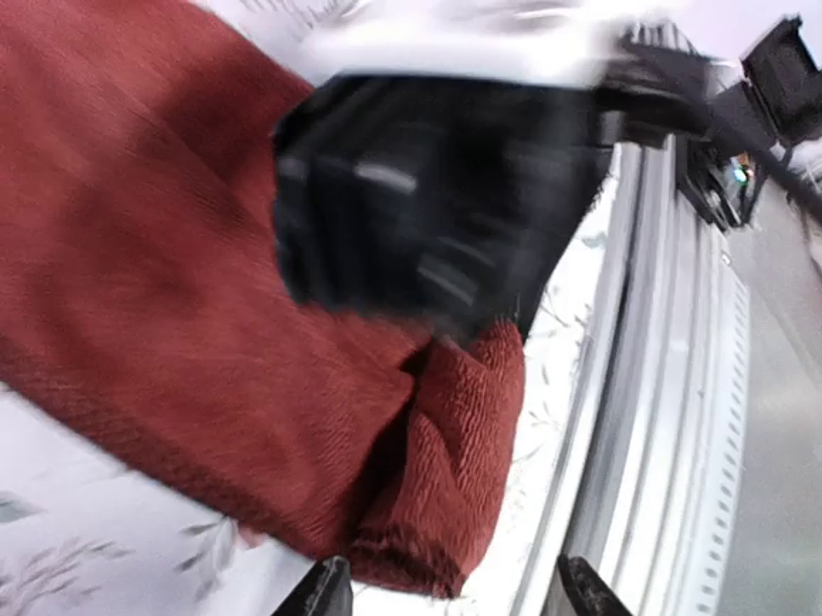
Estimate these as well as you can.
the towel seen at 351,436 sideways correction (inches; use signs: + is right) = -1
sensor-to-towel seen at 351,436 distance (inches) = 5
